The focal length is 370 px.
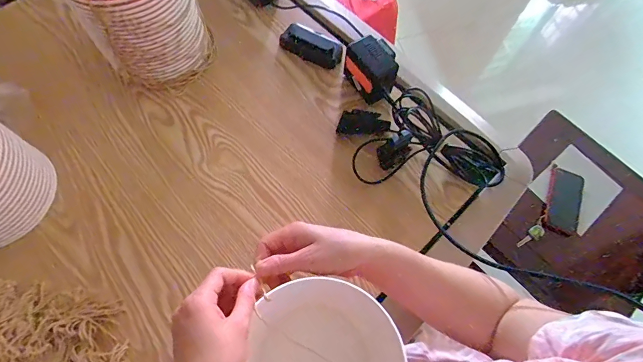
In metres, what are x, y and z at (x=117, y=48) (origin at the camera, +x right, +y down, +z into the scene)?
(-0.288, -0.187, 0.516)

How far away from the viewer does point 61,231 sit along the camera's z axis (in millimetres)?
496

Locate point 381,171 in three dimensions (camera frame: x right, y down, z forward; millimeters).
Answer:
(90, -15, 548)

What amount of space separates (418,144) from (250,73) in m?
0.30

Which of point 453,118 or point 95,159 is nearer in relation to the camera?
point 95,159

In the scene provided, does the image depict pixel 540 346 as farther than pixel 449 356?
No

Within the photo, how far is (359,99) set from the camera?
590 mm

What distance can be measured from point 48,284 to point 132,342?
13.2cm

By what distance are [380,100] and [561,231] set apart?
0.63 meters

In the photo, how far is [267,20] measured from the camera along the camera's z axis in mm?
668

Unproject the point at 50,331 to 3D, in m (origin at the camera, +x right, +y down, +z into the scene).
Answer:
(-0.306, 0.171, 0.414)

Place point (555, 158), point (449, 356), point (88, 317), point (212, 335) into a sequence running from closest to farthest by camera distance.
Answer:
1. point (212, 335)
2. point (88, 317)
3. point (449, 356)
4. point (555, 158)

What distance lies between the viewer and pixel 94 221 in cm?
50.4

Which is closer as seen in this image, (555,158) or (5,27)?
(5,27)

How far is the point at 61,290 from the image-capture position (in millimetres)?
461

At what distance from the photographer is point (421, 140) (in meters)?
0.55

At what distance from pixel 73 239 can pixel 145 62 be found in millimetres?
270

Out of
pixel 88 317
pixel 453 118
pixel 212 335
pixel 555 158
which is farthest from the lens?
pixel 555 158

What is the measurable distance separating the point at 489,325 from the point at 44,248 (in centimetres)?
56.6

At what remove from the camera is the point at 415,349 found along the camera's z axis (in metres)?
0.46

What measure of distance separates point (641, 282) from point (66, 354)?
1.08m

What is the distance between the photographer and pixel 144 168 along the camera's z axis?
1.770 ft

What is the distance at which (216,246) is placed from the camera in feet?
1.64
